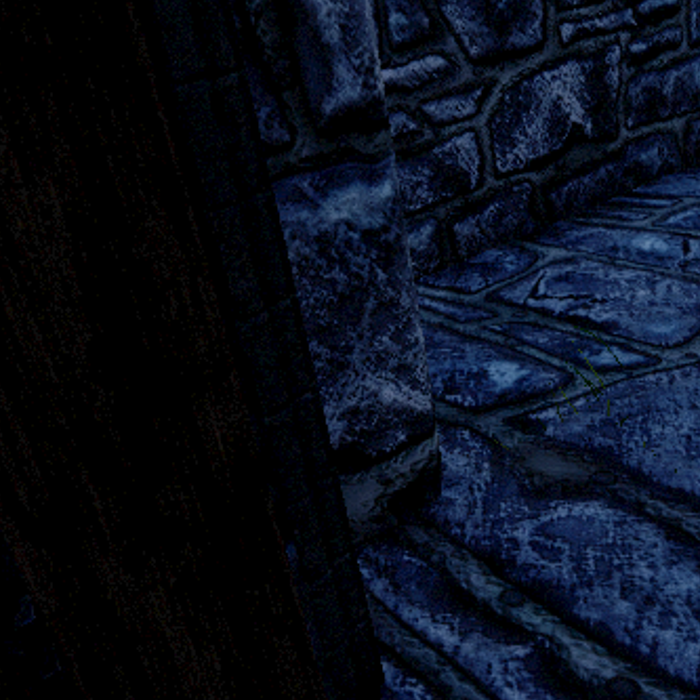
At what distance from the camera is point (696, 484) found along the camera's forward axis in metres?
2.01

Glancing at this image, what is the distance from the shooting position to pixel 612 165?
4.58 m

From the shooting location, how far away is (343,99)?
1.57m

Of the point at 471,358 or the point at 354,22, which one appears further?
the point at 471,358

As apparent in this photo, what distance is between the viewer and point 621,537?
6.14ft

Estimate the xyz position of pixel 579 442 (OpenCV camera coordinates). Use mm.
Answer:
(720, 291, 2276)

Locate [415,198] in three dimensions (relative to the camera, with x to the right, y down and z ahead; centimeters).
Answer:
(34, -85, 378)

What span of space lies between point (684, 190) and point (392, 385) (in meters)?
3.49

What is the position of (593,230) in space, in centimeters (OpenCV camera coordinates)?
(141, -72, 415)

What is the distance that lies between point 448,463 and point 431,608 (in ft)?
2.02

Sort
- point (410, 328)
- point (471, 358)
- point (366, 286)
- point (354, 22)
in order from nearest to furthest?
point (354, 22) < point (366, 286) < point (410, 328) < point (471, 358)

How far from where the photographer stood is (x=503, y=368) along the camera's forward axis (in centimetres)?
280

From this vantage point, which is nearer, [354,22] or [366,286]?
[354,22]

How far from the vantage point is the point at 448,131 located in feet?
12.4

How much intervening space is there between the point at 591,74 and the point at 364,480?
3.43 m

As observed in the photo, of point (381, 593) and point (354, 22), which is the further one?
point (381, 593)

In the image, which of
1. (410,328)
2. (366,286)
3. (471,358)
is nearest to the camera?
(366,286)

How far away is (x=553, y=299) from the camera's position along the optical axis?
3339 mm

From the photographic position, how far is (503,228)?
4197 mm

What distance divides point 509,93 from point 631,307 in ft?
5.17

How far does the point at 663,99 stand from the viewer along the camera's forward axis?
15.4 feet

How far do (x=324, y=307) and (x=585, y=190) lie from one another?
3.35 meters

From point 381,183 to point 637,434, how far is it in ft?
3.96
